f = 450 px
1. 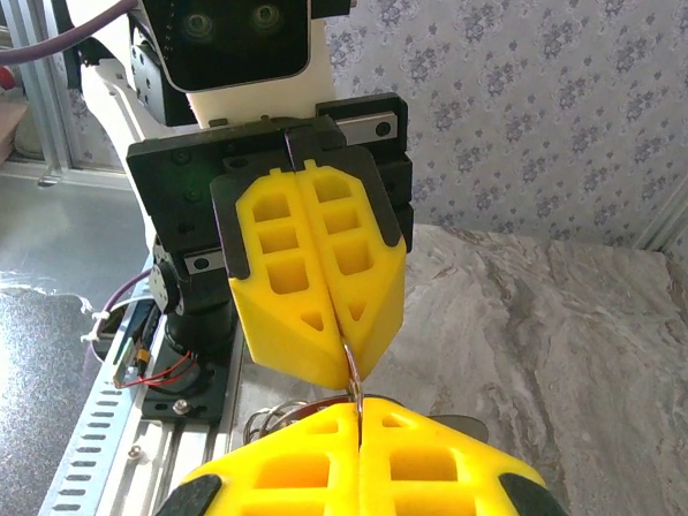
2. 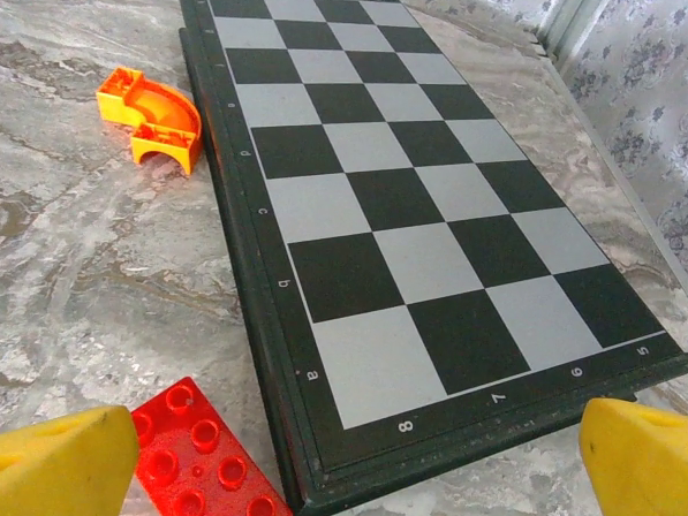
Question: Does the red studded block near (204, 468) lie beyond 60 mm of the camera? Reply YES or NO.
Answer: YES

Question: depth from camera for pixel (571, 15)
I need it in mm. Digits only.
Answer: 519

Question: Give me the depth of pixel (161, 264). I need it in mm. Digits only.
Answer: 222

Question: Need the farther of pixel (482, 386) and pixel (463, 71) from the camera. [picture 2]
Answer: pixel (463, 71)

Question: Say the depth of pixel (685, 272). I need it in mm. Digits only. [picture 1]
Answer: 754

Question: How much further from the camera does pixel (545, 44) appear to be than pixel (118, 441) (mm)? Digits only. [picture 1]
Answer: 219

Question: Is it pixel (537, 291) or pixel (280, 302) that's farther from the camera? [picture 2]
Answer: pixel (537, 291)

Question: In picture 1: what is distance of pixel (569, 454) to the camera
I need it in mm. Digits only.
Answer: 448

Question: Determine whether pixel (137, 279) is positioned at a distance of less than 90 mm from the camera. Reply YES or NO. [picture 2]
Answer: NO

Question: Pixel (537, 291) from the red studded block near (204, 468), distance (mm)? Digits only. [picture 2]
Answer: 155

